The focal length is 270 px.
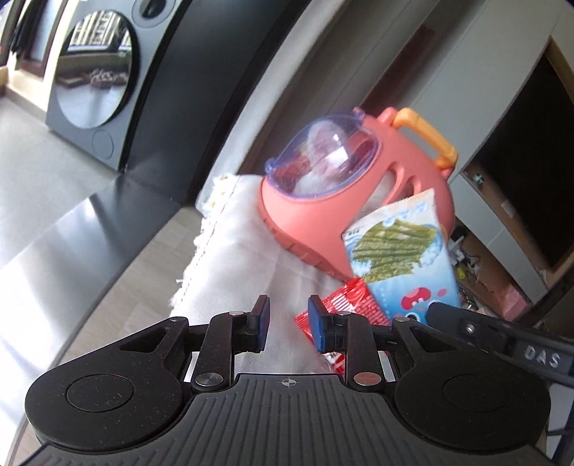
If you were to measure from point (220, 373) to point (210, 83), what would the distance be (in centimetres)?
89.7

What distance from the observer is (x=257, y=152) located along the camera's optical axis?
37.02 inches

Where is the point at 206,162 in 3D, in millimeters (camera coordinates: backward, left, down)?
(-924, 295, -271)

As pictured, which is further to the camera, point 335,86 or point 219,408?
point 335,86

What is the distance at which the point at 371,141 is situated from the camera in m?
0.207

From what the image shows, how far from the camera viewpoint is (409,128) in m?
0.226

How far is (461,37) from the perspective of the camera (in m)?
0.817

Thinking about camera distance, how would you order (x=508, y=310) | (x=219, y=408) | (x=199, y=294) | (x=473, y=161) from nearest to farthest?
(x=219, y=408), (x=199, y=294), (x=473, y=161), (x=508, y=310)

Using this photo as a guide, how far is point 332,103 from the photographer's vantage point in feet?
3.206

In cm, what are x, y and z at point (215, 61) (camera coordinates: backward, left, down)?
(-70.5, 23.0, -55.9)

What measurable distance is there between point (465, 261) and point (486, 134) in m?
1.103

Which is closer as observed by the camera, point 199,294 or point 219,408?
point 219,408

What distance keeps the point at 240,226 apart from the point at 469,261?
7.071ft

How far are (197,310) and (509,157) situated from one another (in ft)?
5.950

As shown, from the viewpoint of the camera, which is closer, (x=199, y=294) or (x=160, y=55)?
(x=199, y=294)

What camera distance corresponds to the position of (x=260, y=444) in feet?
0.134

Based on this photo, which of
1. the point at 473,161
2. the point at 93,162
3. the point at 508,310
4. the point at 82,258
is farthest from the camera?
the point at 508,310

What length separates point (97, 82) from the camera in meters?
0.722

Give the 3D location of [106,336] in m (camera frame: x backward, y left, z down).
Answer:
(-0.528, 0.455, 0.249)

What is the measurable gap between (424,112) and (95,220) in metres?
1.455

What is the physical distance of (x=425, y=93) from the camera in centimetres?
102.6

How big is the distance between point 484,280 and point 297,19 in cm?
234.5

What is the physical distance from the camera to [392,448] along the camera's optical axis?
0.124ft
